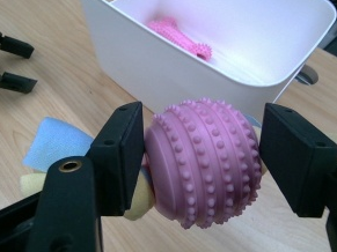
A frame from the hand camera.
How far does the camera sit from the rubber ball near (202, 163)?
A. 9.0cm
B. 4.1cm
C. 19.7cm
A. 9.0cm
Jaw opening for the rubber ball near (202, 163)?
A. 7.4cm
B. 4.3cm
B. 4.3cm
